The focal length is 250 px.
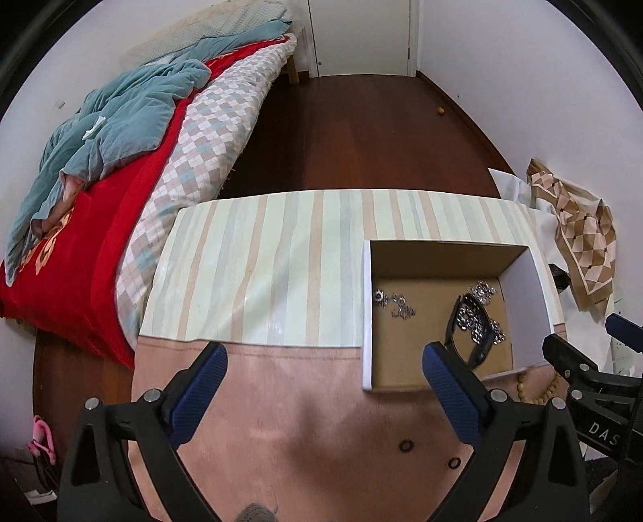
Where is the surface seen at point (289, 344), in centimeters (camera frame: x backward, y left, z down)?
(-23.7, 3.4, 7.2)

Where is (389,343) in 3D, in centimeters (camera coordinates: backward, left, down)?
(-22.7, -6.4, 7.0)

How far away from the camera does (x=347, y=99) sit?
133.8 centimetres

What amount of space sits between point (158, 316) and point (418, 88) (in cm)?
212.7

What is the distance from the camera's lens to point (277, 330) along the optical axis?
244mm

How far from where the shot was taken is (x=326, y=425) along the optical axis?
0.198 metres

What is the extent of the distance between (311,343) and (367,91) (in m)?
1.808

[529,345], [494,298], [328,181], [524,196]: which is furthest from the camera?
[328,181]

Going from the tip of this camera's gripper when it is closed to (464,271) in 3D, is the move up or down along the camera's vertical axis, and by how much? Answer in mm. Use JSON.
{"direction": "up", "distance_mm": 35}

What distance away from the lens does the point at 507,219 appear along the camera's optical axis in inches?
11.23

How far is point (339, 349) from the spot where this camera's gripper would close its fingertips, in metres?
0.110

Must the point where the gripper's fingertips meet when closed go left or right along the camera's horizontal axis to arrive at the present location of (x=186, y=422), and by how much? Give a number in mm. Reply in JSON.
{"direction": "left", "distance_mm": 48}

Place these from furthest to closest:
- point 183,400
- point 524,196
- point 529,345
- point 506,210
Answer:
point 524,196, point 506,210, point 529,345, point 183,400

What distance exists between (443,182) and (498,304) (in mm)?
871

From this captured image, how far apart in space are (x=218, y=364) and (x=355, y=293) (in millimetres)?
177

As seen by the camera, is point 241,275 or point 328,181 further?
point 328,181

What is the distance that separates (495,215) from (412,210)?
134 mm

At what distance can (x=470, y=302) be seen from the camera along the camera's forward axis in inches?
8.79

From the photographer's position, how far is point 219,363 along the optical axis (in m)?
0.102

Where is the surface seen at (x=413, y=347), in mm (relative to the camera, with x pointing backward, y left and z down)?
(-223, -88, 74)

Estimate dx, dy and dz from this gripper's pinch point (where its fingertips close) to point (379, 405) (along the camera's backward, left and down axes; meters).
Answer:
(-0.072, -0.053, 0.090)

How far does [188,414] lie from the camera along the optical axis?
2.63 inches

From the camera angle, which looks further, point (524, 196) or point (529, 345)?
point (524, 196)

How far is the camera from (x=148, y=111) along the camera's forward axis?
14.67 inches

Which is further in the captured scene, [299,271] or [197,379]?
[299,271]

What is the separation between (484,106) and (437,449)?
148.4 cm

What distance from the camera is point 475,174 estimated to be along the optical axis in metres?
0.939
